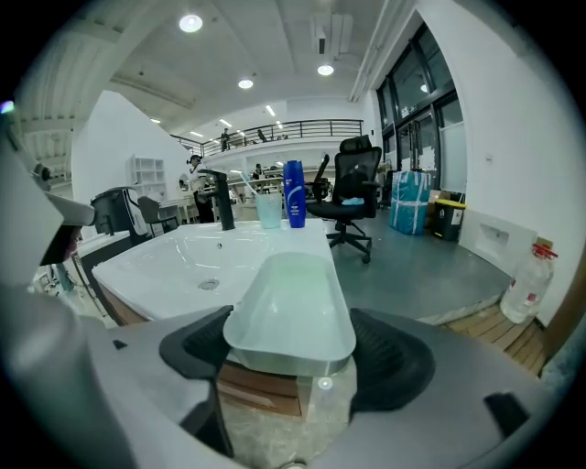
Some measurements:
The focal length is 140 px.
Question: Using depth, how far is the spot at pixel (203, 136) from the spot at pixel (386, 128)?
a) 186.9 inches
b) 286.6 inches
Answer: b)

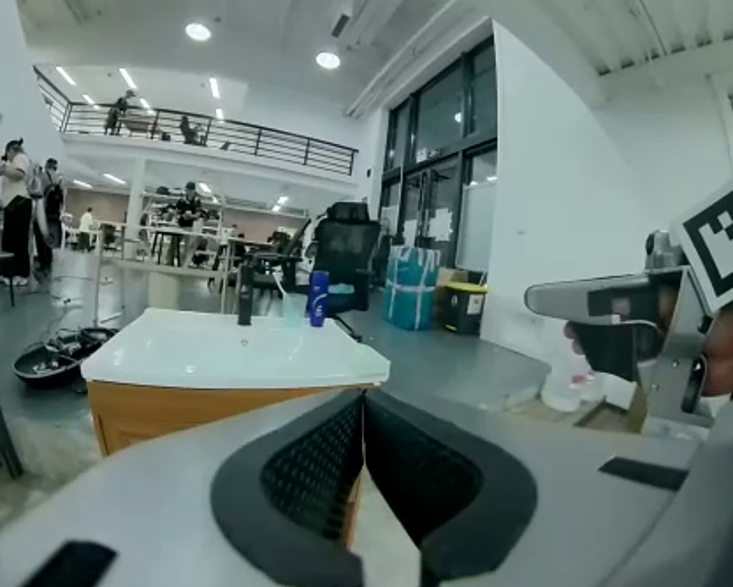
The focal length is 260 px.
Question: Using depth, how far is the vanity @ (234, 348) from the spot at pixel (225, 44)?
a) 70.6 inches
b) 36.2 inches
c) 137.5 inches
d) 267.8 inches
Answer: d)

